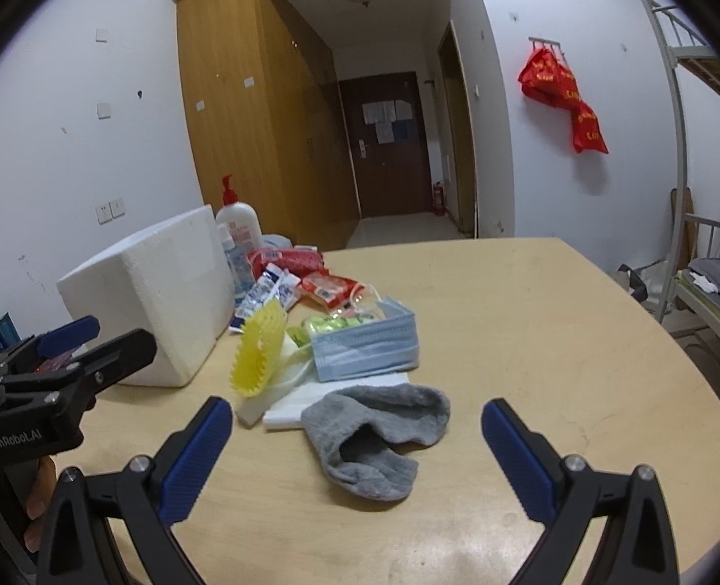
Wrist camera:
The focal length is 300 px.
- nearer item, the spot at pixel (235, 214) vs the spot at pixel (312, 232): The spot at pixel (235, 214).
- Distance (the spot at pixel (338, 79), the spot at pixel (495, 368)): 4.31 metres.
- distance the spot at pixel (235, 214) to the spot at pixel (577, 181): 1.70 metres.
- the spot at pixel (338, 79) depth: 3.33 metres.
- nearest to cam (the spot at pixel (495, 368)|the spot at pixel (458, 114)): The spot at pixel (495, 368).
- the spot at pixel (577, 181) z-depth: 1.26 metres.
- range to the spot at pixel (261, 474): 0.17 metres.
